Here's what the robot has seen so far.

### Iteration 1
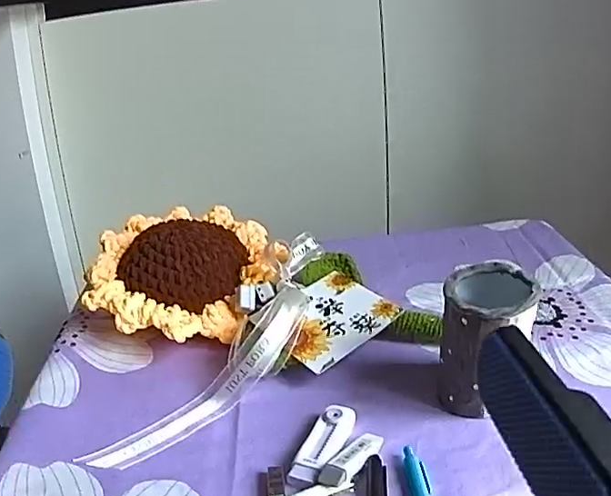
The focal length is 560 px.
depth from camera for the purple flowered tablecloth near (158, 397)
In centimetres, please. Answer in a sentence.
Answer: Looking through the camera, the purple flowered tablecloth near (158, 397) is about 44.4 centimetres away.

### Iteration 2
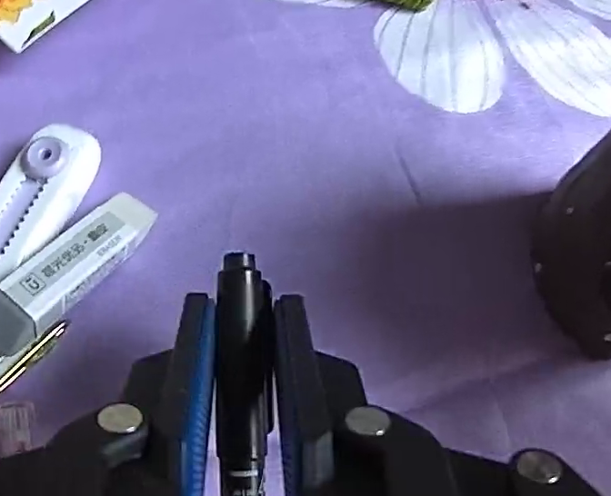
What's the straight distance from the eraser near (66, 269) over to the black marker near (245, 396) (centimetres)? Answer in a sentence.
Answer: From the eraser near (66, 269) to the black marker near (245, 396) it is 6.9 centimetres.

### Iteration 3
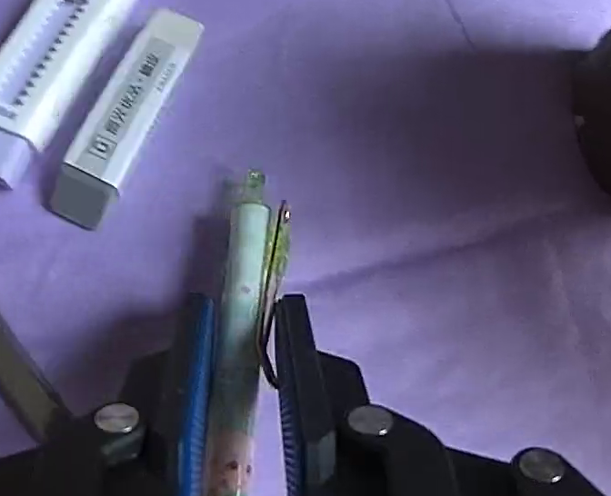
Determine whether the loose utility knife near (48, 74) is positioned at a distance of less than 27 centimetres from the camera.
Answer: yes
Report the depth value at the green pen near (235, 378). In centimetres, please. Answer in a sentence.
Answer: The distance from the camera to the green pen near (235, 378) is 11.6 centimetres.
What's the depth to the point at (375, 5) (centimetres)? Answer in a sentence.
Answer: Looking through the camera, the point at (375, 5) is about 17.2 centimetres away.
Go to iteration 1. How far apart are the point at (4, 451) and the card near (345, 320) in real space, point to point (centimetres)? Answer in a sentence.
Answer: The segment joining the point at (4, 451) and the card near (345, 320) has a length of 30.8 centimetres.
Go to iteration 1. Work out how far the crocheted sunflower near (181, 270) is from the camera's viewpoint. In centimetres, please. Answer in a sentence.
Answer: Seen from the camera, the crocheted sunflower near (181, 270) lies at a depth of 51.0 centimetres.

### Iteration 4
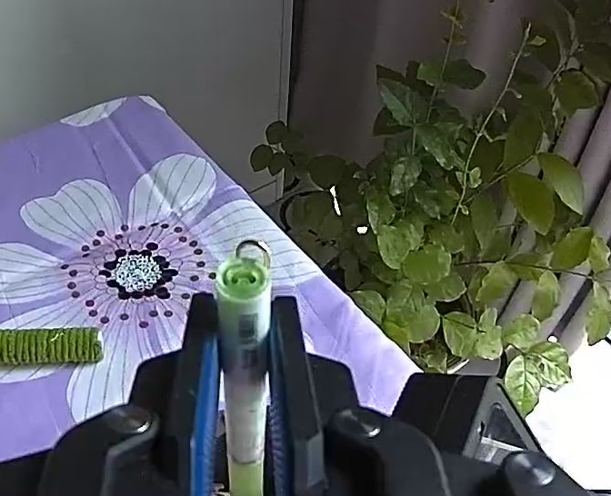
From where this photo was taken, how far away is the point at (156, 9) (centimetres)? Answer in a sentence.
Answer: Measured from the camera, the point at (156, 9) is 70.3 centimetres away.
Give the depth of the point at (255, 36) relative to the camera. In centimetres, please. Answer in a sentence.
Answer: As far as I can tell, the point at (255, 36) is 85.8 centimetres from the camera.
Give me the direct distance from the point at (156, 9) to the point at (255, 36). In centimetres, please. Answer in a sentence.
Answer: The straight-line distance between the point at (156, 9) and the point at (255, 36) is 20.0 centimetres.
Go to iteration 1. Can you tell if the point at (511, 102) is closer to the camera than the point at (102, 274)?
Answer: no
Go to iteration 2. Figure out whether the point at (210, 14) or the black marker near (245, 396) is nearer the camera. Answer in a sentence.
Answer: For the black marker near (245, 396) versus the point at (210, 14), closer to the camera is the black marker near (245, 396).
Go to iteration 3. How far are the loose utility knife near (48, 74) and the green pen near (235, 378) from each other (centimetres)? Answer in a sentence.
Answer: The loose utility knife near (48, 74) and the green pen near (235, 378) sit about 8.9 centimetres from each other.
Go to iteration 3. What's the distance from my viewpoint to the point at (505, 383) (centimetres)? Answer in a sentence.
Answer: The image puts the point at (505, 383) at a depth of 14.9 centimetres.
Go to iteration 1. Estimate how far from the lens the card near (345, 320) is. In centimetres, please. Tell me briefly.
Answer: The camera depth at the card near (345, 320) is 49.1 centimetres.
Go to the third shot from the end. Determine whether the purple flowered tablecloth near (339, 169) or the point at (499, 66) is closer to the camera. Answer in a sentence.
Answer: The nearer to the camera, of the purple flowered tablecloth near (339, 169) and the point at (499, 66), is the purple flowered tablecloth near (339, 169).
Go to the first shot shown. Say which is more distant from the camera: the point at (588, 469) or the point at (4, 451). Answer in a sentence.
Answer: In terms of distance to the camera, between the point at (588, 469) and the point at (4, 451) the larger belongs to the point at (4, 451).
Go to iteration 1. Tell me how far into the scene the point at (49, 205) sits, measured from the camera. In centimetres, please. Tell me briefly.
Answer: The point at (49, 205) is at a depth of 80.5 centimetres.
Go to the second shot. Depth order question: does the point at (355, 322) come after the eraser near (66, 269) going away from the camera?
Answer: yes
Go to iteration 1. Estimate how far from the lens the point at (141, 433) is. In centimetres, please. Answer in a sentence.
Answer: The distance between the lens and the point at (141, 433) is 40.3 centimetres.
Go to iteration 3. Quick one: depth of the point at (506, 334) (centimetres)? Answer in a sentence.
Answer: Seen from the camera, the point at (506, 334) lies at a depth of 15.3 centimetres.
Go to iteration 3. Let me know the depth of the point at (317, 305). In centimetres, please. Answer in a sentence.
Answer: The camera sees the point at (317, 305) at a depth of 14.3 centimetres.
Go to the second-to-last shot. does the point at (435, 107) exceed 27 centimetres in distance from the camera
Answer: no
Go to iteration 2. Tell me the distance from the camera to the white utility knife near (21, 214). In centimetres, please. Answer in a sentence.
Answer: Seen from the camera, the white utility knife near (21, 214) lies at a depth of 15.3 centimetres.
